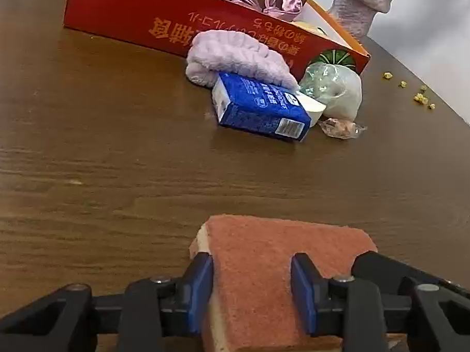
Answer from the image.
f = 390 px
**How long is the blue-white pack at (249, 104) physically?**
My estimate is 3.3 inches.

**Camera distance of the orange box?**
12.5 inches.

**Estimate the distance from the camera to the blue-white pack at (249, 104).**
11.8 inches, roughly.

